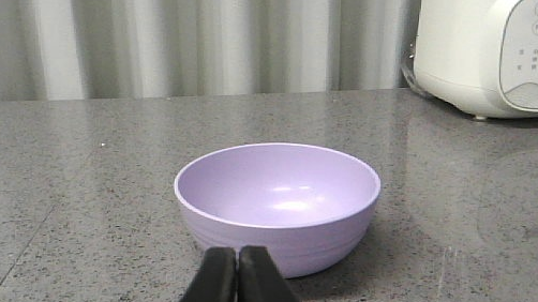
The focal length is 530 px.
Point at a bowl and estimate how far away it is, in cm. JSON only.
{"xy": [295, 199], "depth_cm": 39.9}
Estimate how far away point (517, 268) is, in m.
0.347
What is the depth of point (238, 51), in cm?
77.5
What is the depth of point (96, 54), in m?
0.789
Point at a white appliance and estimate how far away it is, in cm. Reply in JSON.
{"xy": [499, 39], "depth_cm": 56.0}
